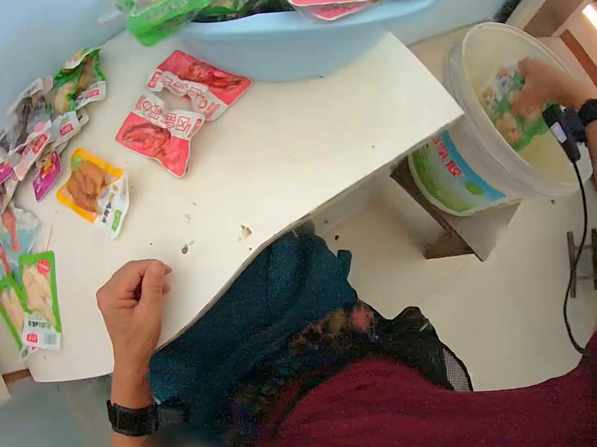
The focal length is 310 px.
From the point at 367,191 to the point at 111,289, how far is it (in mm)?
770

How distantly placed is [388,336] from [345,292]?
9.9 centimetres

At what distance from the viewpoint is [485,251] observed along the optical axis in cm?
60.7

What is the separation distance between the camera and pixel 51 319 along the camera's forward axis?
0.30 meters

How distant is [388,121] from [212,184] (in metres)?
0.22

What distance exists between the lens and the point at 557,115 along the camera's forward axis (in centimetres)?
24.4

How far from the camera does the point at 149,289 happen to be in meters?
0.27

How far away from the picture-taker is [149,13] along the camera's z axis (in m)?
0.16

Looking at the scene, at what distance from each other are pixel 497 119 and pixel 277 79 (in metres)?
0.35

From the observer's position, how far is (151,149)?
330 mm

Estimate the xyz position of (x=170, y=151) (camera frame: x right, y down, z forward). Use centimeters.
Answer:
(-14.8, -8.5, 32.6)

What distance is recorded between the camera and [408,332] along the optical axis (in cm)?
42.8

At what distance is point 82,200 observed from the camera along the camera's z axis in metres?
0.32

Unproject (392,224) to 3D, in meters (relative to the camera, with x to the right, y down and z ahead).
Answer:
(0.299, 0.001, 0.936)

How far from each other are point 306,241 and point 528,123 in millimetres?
411

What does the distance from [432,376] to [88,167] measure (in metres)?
0.56

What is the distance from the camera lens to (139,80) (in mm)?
345

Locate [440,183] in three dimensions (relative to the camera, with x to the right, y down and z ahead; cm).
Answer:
(28.2, -8.0, 55.7)
